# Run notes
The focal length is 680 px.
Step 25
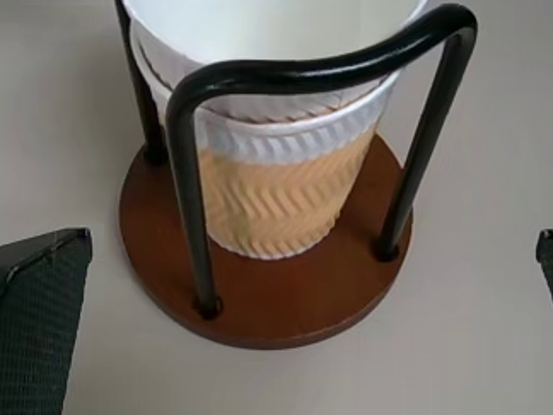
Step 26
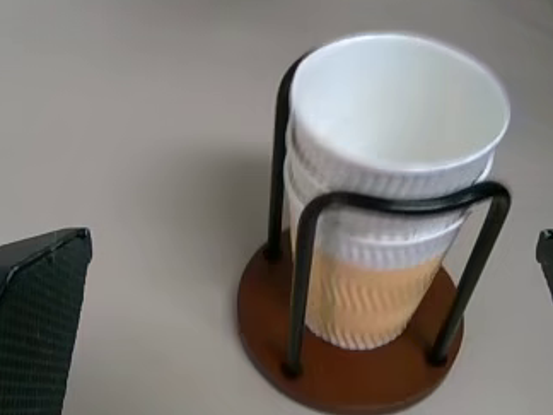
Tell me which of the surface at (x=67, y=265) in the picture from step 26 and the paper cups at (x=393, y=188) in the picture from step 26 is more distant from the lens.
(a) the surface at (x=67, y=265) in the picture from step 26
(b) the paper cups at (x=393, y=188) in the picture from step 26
b
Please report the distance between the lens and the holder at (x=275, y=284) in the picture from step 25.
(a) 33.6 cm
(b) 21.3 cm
b
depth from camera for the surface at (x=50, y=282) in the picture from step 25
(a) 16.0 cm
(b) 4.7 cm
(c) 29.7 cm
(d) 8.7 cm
d
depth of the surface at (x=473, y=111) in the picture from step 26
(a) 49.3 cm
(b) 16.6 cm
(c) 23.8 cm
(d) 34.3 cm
c
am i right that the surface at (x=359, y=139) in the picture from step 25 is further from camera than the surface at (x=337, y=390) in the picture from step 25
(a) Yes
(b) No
b
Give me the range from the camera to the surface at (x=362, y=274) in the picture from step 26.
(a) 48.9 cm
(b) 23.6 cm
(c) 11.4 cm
b
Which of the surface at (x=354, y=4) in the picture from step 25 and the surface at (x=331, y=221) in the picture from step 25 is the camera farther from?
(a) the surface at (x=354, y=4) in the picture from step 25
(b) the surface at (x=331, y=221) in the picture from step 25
b
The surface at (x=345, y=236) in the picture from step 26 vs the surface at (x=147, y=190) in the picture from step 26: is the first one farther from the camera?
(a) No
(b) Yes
a
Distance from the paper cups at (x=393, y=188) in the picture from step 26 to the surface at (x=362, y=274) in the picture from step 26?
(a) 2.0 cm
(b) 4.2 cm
b
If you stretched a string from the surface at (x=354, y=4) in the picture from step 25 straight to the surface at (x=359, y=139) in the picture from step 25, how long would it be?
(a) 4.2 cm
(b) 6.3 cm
a
